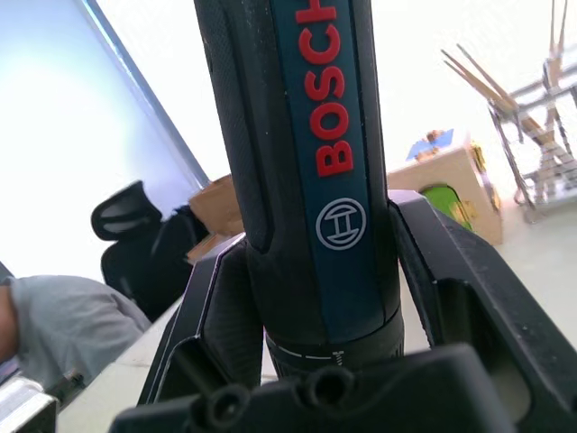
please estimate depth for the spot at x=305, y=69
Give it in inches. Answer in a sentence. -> It's about 2 in away.
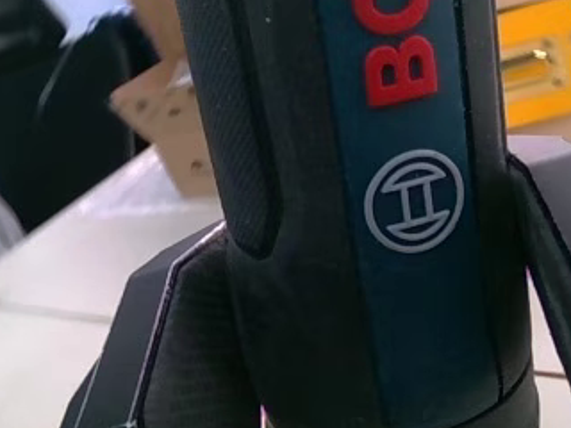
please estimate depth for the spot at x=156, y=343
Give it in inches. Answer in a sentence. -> It's about 3 in away.
